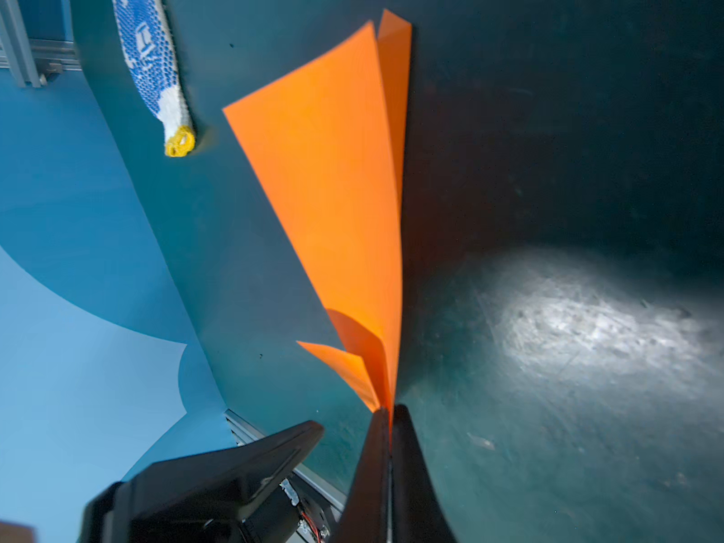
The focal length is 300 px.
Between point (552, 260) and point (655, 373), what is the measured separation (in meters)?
0.04

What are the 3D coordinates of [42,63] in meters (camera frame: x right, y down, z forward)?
(-0.551, -0.337, 0.540)

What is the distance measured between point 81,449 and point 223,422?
217 mm

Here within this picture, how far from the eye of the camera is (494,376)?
0.462 ft

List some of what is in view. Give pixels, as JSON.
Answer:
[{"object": "orange sheet", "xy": [335, 198]}]

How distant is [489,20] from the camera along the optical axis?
92 millimetres

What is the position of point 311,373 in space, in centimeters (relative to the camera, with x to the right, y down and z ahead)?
(-4.5, 8.7, 28.8)

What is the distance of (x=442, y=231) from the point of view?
133 millimetres

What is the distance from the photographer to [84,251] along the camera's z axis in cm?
57.2

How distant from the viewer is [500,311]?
126 millimetres

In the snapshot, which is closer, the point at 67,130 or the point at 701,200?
the point at 701,200

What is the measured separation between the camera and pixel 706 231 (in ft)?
0.24

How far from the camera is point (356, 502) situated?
6.5cm

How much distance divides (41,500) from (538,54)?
2.662ft

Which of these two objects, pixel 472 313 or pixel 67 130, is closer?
pixel 472 313

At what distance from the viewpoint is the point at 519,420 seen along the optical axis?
0.454 ft

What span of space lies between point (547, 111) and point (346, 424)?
0.857ft

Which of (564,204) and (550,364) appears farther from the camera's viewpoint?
(550,364)
